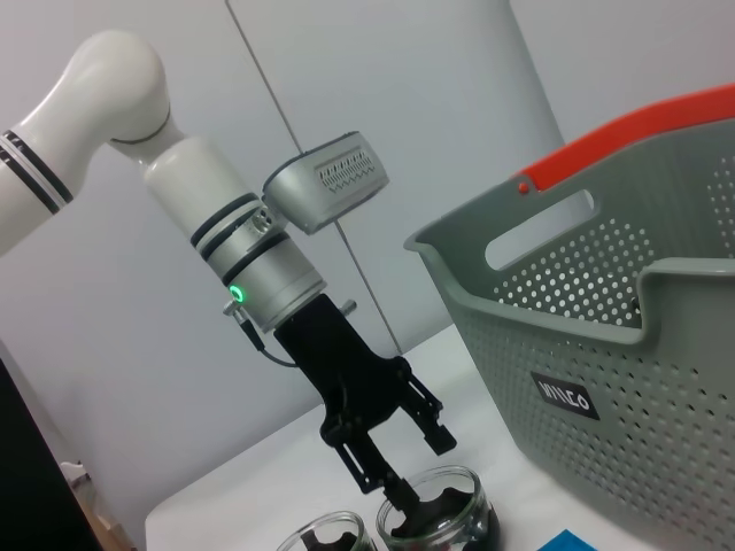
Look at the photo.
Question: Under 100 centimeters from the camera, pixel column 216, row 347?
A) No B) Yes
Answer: B

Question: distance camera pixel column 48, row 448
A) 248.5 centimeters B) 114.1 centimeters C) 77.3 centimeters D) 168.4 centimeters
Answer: C

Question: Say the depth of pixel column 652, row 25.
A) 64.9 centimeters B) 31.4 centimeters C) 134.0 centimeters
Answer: A

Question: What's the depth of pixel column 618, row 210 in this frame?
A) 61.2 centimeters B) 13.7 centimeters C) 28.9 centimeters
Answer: A

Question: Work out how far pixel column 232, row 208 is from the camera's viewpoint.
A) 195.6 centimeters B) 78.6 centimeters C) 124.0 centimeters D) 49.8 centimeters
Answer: D

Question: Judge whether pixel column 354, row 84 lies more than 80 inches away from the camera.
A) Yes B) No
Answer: B

